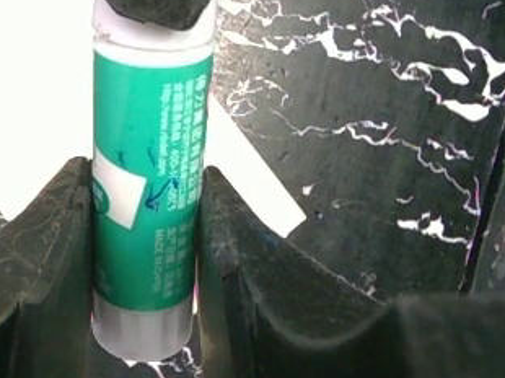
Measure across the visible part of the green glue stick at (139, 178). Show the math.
Actual span ~ 1.8 cm
Opposite edges: (92, 175), (201, 183)
Span in pixels = sqrt((201 - 92)**2 + (183 - 175)**2) = 109 px
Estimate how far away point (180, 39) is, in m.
0.10
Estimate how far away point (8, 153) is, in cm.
31.8
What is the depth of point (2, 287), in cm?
8.0
